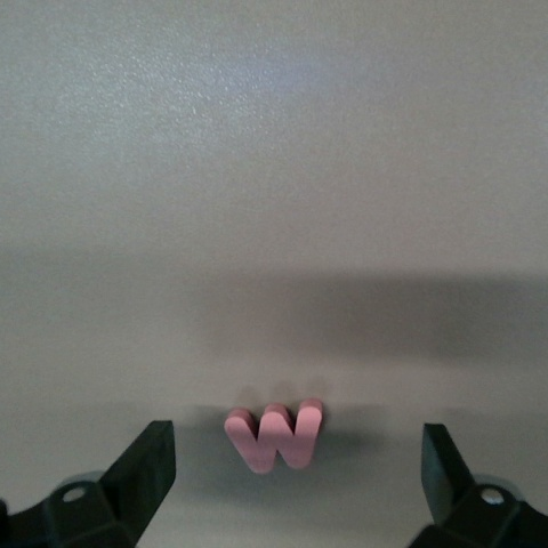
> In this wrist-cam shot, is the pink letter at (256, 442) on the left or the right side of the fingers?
Should be left.
